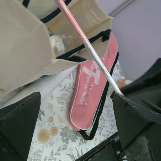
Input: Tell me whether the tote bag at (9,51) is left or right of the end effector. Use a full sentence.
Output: To line up with the tote bag at (9,51), the gripper must shift left.
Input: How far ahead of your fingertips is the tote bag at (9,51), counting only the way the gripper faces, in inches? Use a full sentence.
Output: Projected onto the approach axis, the distance from the fingertips to the tote bag at (9,51) comes to 5.7 in.
